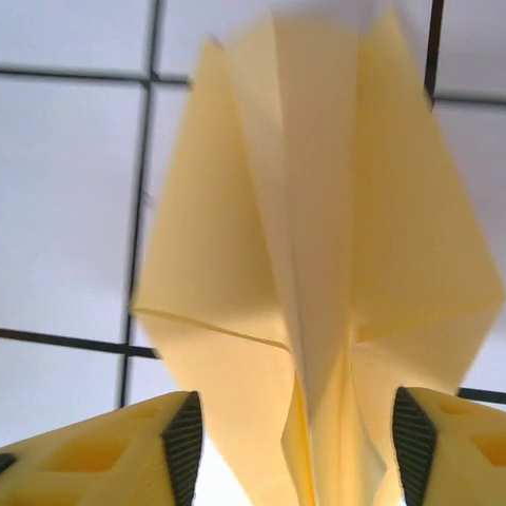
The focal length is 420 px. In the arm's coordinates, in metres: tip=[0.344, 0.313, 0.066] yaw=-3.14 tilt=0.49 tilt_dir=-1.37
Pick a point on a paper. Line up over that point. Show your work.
Paper: pixel (320, 278)
Going straight down, the gripper lands at: (309, 370)
Gap right in the image ≈ 0.004 m
Gap up in the image ≈ 0.028 m
Image right, in the arm's axes = (cos(yaw), sin(yaw)) = (cos(-3.14), sin(-3.14)) = (-1.000, -0.002)
Image up, in the arm's axes = (-sin(yaw), cos(yaw)) = (0.002, -1.000)
Move = gap right · image right + gap up · image up = 0.004 · (-1.000, -0.002) + 0.028 · (0.002, -1.000) = (-0.004, -0.028) m
Goal = tip + move = (0.344, 0.313) + (-0.004, -0.028) = (0.340, 0.285) m
Distance to move = √((-0.004)² + (-0.028)²) = 0.028 m
Already lined up (within 0.02 m)? 0.028 ≥ 0.02, so no
